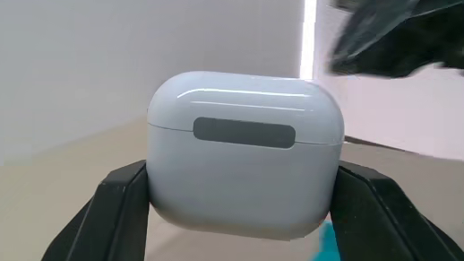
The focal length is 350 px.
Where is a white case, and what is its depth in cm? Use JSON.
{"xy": [243, 160], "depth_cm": 8.5}
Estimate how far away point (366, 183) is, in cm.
7.9
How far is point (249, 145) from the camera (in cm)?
8.4
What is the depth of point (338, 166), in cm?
8.8
